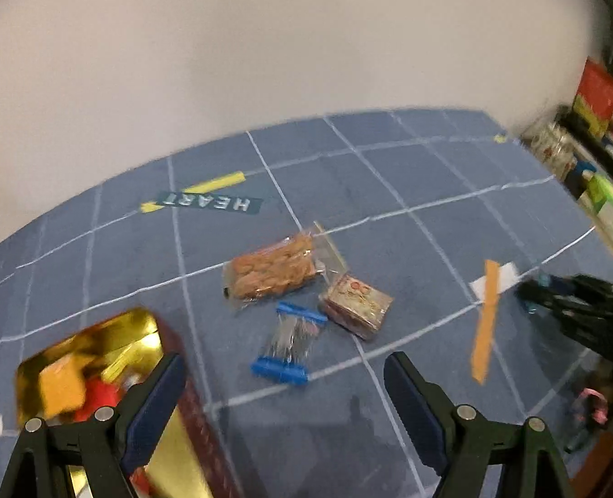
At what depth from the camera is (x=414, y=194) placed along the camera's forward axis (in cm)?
31.7

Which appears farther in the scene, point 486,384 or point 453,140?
point 453,140

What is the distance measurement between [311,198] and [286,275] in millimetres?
116

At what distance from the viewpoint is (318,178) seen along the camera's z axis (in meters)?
0.333

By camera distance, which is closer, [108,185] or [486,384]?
[486,384]

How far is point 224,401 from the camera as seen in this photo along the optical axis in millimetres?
184

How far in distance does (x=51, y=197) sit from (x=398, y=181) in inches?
21.22

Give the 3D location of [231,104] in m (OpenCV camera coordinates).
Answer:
(-0.106, -0.217, 0.365)

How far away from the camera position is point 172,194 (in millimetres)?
326

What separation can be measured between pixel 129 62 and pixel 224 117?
0.171m

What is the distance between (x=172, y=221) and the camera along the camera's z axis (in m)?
0.298

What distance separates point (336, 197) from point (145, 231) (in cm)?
22.4

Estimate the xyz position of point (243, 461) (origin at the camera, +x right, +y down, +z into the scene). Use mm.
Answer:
(-43, 152, 155)

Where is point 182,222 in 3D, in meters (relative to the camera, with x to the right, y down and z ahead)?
(-0.139, -0.033, 0.295)

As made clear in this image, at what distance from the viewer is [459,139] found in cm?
41.0

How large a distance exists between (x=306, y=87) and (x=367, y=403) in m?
0.421

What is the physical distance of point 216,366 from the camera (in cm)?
20.0

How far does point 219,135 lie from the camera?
1.302 ft

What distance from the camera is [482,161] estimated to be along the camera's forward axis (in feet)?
1.232

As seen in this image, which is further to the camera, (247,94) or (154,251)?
(247,94)

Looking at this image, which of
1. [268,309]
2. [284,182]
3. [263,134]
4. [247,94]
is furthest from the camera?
[263,134]

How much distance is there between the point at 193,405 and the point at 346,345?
0.126 metres

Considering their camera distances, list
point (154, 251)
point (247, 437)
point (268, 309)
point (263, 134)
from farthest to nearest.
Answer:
1. point (263, 134)
2. point (154, 251)
3. point (268, 309)
4. point (247, 437)
